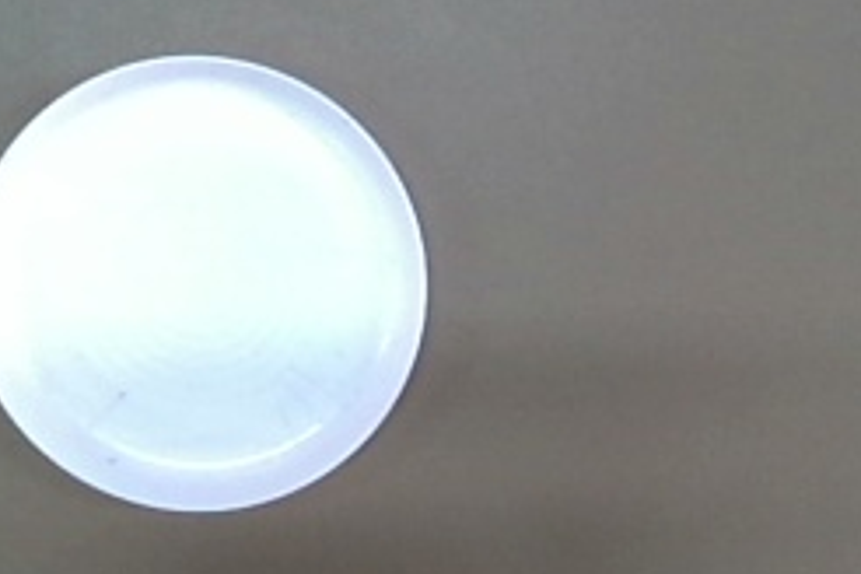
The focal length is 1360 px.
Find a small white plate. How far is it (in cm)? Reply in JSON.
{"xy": [194, 253], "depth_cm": 55.8}
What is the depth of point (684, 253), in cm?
57.3
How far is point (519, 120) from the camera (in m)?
0.56
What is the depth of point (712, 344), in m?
0.58
